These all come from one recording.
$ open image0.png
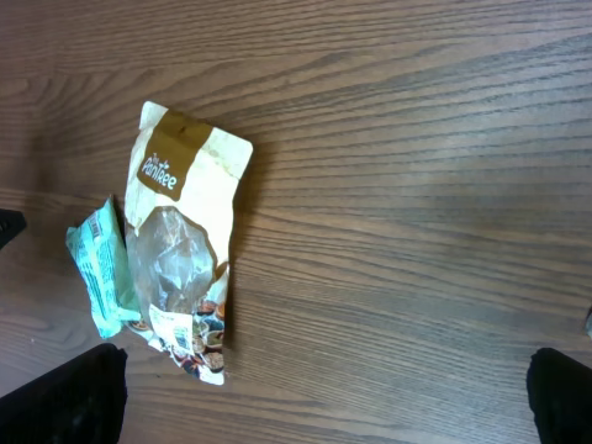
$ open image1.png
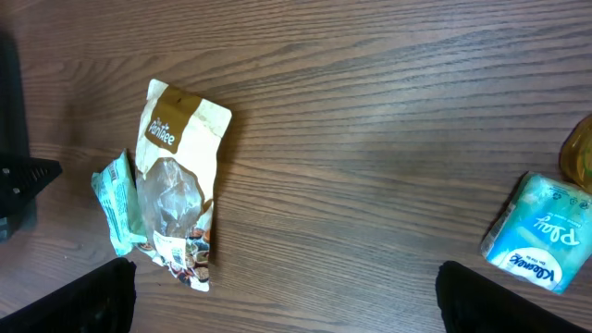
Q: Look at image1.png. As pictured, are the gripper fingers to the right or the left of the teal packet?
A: right
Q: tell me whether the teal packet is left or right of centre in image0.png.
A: left
